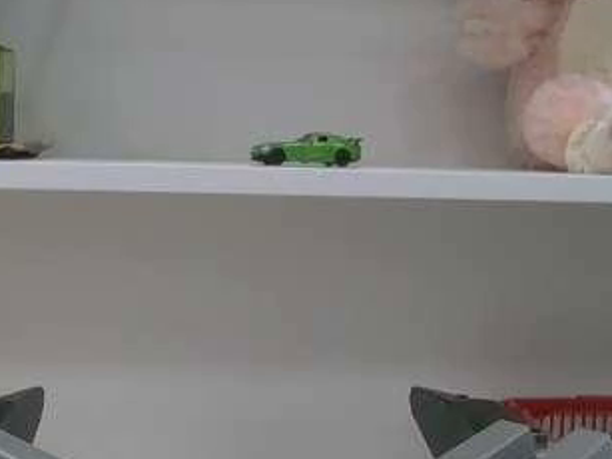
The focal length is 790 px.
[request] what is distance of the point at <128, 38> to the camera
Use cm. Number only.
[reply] 72.4
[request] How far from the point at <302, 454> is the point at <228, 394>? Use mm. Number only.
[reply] 97
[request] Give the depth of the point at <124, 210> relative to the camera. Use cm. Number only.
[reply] 74.0
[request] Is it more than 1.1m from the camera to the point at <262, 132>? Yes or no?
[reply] no
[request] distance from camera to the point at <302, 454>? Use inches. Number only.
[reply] 31.3
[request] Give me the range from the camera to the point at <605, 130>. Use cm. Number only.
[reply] 58.5
